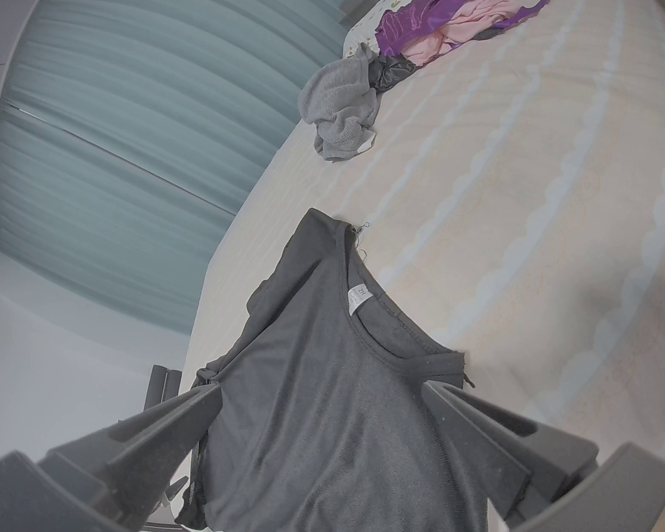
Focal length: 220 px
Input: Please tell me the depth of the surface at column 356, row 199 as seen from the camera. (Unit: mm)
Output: Approximately 297 mm.
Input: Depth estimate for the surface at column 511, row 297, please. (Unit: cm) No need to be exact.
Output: The camera is 12 cm from the surface at column 511, row 297.
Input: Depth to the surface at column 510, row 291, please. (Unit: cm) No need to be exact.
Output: Approximately 12 cm.
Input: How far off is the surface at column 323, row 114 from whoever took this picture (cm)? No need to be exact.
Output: 33 cm, roughly.
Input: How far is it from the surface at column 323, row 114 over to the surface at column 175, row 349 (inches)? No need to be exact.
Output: It comes to 104 in.
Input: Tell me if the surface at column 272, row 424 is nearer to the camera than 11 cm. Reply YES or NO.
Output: NO.
